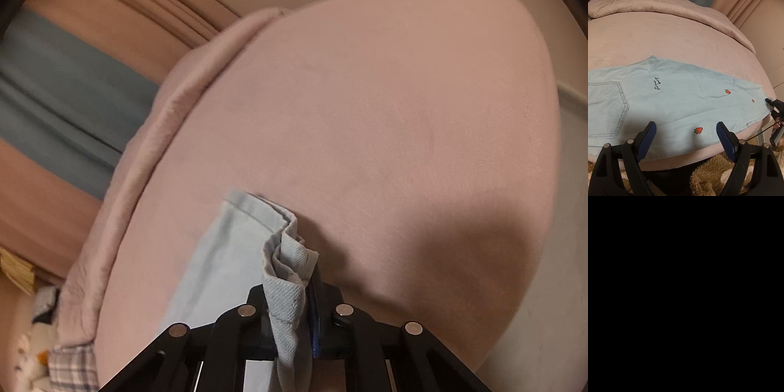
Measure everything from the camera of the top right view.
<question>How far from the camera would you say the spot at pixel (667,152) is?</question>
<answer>13.2 centimeters</answer>
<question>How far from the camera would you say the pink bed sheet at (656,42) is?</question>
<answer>23.8 centimeters</answer>
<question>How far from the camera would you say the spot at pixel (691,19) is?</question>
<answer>45.6 centimeters</answer>
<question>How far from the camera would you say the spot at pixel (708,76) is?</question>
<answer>22.0 centimeters</answer>
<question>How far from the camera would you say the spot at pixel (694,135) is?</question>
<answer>15.7 centimeters</answer>
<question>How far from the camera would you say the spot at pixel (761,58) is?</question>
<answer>87.2 centimeters</answer>
